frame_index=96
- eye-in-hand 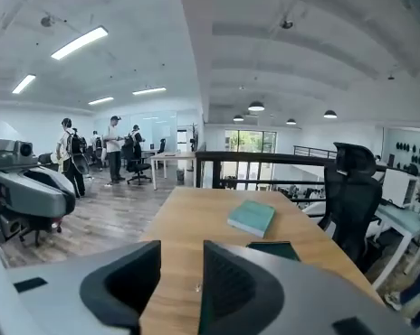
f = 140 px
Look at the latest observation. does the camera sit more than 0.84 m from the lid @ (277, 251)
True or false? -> False
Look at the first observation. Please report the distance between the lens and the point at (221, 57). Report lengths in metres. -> 3.41 m
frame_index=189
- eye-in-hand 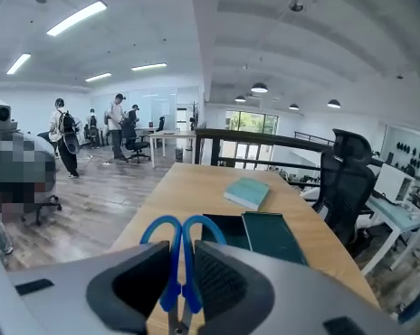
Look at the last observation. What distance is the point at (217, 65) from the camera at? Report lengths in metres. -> 4.67 m
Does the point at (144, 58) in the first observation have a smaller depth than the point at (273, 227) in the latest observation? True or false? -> False
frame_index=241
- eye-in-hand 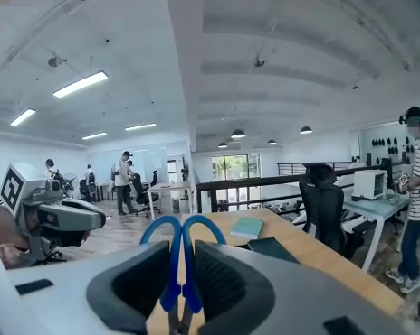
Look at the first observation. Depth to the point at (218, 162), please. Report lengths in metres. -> 1.13 m
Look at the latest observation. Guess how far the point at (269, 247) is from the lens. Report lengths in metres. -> 0.53 m
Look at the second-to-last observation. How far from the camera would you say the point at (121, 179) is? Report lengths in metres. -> 2.25 m
